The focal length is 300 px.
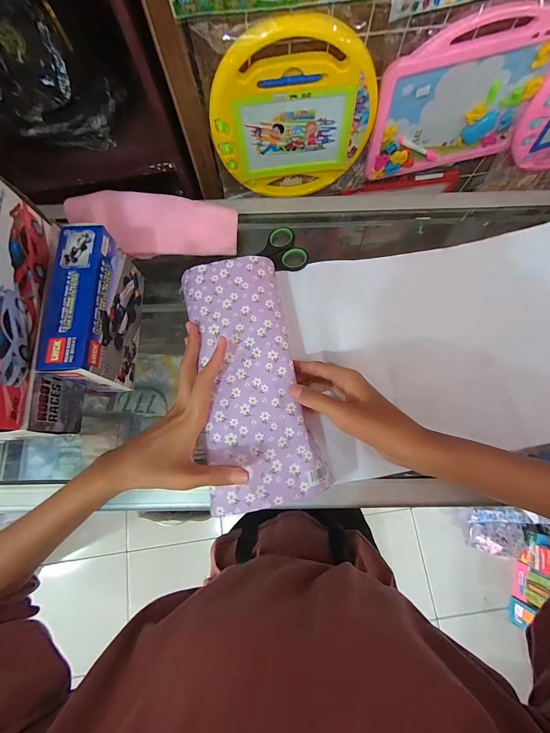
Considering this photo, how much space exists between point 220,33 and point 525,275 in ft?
1.709

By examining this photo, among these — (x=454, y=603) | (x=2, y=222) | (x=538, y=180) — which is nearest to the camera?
(x=2, y=222)

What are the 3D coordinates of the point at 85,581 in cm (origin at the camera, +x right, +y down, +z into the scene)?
(-80.5, 91.1, 127.2)

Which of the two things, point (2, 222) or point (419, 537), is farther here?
point (419, 537)

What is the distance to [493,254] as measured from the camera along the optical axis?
369 mm

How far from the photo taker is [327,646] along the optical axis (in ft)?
0.711

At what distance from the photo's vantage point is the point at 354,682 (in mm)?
195

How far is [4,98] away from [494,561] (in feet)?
6.352

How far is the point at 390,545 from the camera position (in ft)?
3.950

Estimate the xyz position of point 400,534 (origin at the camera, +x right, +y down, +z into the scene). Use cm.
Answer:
(50.9, 68.0, 121.3)

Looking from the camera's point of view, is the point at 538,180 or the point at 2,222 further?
the point at 538,180

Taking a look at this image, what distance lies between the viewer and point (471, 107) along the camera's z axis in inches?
21.43

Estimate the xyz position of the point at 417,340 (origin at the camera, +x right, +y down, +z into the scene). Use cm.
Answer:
(17.4, -3.2, 36.6)

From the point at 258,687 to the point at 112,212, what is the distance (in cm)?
47.1

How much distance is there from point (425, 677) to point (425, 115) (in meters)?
0.766

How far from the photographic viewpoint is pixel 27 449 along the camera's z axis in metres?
0.466

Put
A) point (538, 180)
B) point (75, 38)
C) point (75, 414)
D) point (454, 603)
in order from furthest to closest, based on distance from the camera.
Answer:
1. point (454, 603)
2. point (538, 180)
3. point (75, 38)
4. point (75, 414)

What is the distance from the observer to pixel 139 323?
0.359 metres

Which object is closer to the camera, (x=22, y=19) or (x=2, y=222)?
(x=2, y=222)

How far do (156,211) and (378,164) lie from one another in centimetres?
49.0

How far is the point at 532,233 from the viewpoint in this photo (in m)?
0.364

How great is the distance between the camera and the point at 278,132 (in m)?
0.532

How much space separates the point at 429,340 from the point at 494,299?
0.312 ft
